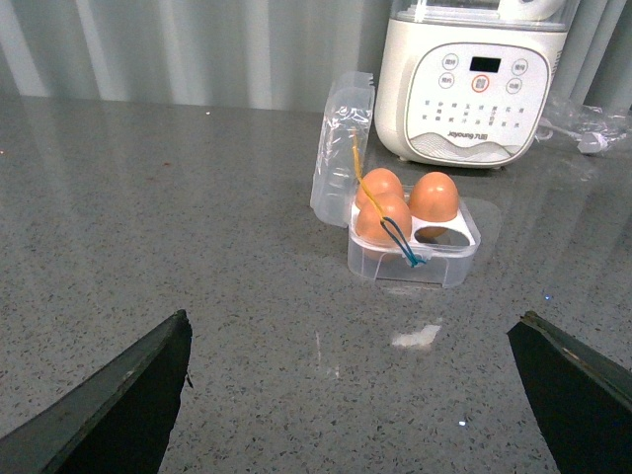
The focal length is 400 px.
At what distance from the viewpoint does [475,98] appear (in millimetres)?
437

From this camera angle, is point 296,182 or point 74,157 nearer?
point 296,182

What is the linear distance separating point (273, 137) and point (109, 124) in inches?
10.35

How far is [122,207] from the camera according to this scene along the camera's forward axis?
38.6cm

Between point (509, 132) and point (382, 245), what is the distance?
276mm

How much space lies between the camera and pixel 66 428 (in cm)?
6.2

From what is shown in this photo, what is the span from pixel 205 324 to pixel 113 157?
345mm

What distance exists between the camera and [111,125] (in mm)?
612

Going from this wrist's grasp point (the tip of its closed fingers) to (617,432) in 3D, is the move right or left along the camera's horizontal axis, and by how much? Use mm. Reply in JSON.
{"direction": "right", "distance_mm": 46}

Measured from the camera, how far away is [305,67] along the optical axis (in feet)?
2.281

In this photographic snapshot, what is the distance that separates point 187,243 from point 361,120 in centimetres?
18.6

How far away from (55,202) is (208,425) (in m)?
0.310

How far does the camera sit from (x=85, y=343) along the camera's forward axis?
0.785ft

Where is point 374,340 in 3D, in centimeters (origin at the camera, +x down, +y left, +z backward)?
(6.2, -3.8, -25.2)

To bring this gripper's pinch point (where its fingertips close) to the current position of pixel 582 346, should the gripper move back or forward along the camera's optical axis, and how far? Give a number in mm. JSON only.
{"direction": "back", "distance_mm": 17}

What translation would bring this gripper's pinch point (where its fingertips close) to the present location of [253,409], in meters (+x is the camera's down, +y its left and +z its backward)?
(0.066, 0.042, -0.105)

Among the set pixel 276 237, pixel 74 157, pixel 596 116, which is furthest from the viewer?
pixel 596 116

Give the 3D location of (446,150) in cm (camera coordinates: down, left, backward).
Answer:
(-11.0, -15.7, -47.1)

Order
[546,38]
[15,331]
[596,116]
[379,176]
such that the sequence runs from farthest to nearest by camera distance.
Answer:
[596,116] → [546,38] → [379,176] → [15,331]

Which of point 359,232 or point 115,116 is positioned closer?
point 359,232

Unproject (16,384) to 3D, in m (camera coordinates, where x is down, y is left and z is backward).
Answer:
(0.078, 0.164, -0.214)

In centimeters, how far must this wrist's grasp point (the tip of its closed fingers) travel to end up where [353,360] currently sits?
14.5

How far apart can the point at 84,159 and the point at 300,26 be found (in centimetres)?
41.0

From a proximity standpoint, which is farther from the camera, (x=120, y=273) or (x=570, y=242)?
(x=570, y=242)

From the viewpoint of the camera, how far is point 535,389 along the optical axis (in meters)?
0.091

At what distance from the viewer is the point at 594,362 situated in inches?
3.07

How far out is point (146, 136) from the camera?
1.878ft
